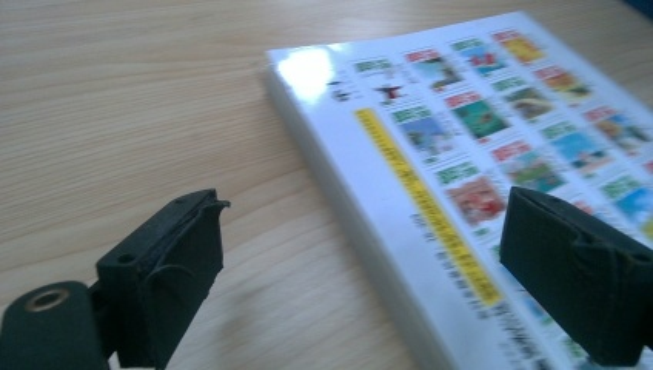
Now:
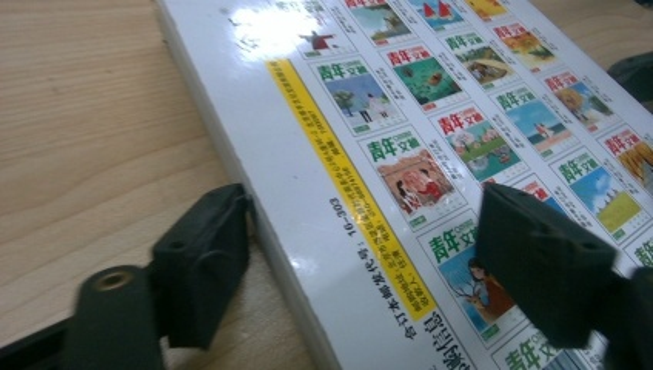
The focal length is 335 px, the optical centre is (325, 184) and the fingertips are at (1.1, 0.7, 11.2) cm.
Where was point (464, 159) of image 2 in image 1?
[517, 182]
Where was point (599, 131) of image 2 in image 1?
[639, 156]
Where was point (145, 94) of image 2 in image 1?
[257, 137]
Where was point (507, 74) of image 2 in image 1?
[549, 110]
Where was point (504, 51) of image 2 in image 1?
[545, 90]
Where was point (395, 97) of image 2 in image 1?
[455, 134]
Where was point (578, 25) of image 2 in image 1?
[612, 61]
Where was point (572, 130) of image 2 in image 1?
[612, 155]
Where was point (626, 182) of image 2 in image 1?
out of view
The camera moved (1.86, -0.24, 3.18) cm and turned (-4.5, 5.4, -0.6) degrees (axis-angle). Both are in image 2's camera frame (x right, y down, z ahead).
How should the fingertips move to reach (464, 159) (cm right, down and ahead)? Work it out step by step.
In image 1: (517, 182)
Lens distortion: small
With the camera's turn undone = (517, 182) rotated by (4.5, -5.4, 0.6) degrees = (478, 158)
Parallax in x = 478 - 464 = 14 px
Pixels from centre = 478 - 325 = 153 px
Depth = (focal length * move right - pixels from centre * move ahead) / parallax = (335 * 1.86 - 153 * 3.18) / 14 = (623.1 - 486.54) / 14 = 136.56 / 14 = 9.8 cm
Right of the camera = (x - centre x) * depth / focal length = (464 - 325) * 9.8 / 335 = 4.1 cm
Down from the camera = (y - centre y) * depth / focal length = (159 - 184) * 9.8 / 335 = -0.7 cm
Offset = (right, down, depth) - fingertips = (4.1, -0.7, 9.8) - (1.1, 0.7, 11.2) = (3.0, -1.4, -1.4) cm
If I closed now, would that point be between the fingertips? no
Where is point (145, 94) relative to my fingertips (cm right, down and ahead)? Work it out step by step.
In image 1: (257, 137)
Lens distortion: small
With the camera's turn undone = (257, 137) rotated by (4.5, -5.4, 0.6) degrees = (223, 107)
Parallax in x = 223 - 145 = 78 px
Pixels from centre = 223 - 325 = -102 px
Depth = (focal length * move right - pixels from centre * move ahead) / parallax = (335 * 1.86 - (-102) * 3.18) / 78 = (623.1 - (-324.36)) / 78 = 947.46 / 78 = 12.1 cm
Right of the camera = (x - centre x) * depth / focal length = (145 - 325) * 12.1 / 335 = -6.5 cm
Down from the camera = (y - centre y) * depth / focal length = (94 - 184) * 12.1 / 335 = -3.3 cm
Offset = (right, down, depth) - fingertips = (-6.5, -3.3, 12.1) - (1.1, 0.7, 11.2) = (-7.6, -4.0, 0.9) cm
If I closed now, would that point be between the fingertips? no
